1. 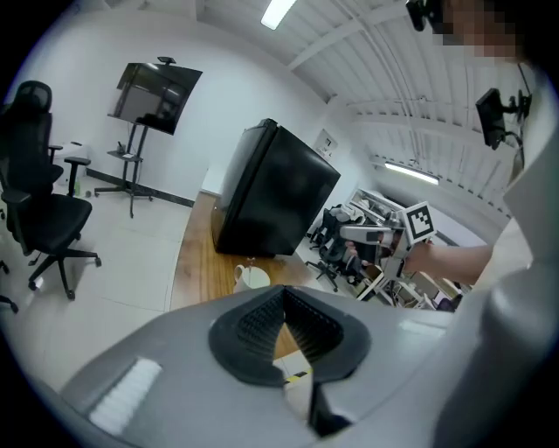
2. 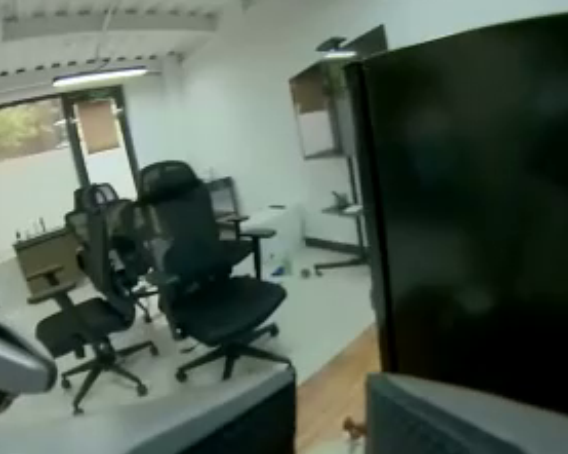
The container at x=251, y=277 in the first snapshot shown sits 0.33m from the camera.
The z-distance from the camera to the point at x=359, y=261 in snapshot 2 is 2.46m.
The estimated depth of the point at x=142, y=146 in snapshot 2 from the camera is 4.89m.
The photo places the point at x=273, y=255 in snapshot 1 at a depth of 0.62m.
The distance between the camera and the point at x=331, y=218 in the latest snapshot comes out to 2.89m.
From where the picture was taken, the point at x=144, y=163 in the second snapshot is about 4.95m away.
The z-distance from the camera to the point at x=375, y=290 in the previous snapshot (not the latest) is 2.13m.
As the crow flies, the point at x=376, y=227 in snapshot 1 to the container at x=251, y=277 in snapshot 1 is 0.31m.
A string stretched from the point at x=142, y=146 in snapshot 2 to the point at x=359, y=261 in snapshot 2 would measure 4.16m.
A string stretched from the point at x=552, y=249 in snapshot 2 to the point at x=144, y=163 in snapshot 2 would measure 5.49m.
